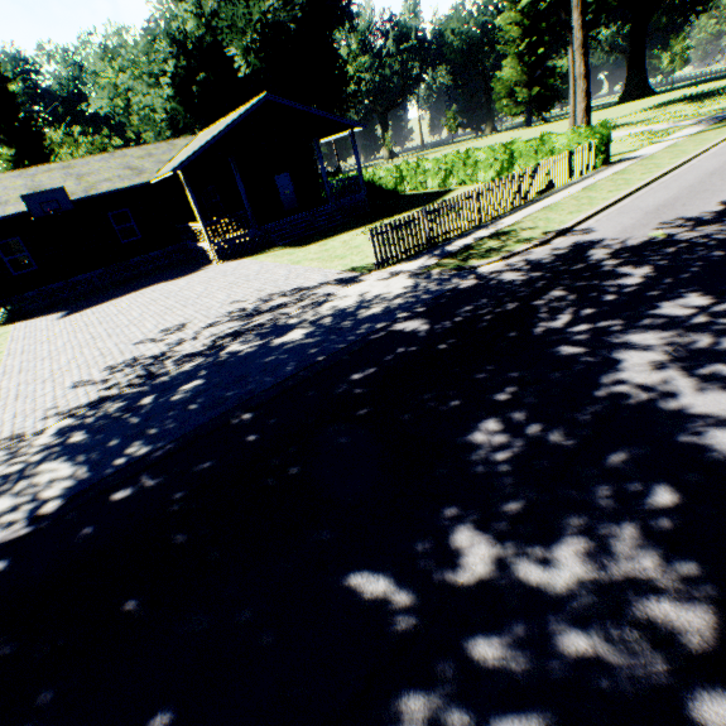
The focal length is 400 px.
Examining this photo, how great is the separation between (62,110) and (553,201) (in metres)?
96.0

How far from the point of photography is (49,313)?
1919cm

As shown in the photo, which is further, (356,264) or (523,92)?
(523,92)

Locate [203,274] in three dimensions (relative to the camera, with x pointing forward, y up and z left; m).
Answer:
(18.77, 4.15, 7.43)

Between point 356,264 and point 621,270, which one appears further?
point 356,264

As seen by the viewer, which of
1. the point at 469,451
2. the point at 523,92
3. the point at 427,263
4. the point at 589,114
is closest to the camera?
the point at 469,451

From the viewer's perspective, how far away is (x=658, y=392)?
16.0 feet

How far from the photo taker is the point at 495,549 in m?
3.62

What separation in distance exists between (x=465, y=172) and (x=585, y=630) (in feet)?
82.2

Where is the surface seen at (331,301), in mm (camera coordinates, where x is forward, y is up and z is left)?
(10811, 1673, 847)

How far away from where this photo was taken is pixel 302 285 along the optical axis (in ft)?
42.5

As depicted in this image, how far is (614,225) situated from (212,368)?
36.1 feet

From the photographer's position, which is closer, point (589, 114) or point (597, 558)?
point (597, 558)

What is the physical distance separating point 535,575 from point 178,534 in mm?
3767

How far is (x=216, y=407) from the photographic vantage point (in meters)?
7.05

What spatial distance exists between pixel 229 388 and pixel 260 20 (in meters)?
30.8

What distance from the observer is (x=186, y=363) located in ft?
30.8

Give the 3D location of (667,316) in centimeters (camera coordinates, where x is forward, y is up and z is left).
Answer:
(630, 74, -474)

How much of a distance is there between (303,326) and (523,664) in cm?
772

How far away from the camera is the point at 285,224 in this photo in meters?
21.8

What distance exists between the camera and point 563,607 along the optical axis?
310 centimetres

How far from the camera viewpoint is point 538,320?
23.5 ft

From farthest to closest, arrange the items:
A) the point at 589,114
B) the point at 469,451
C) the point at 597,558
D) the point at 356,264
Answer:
the point at 589,114
the point at 356,264
the point at 469,451
the point at 597,558
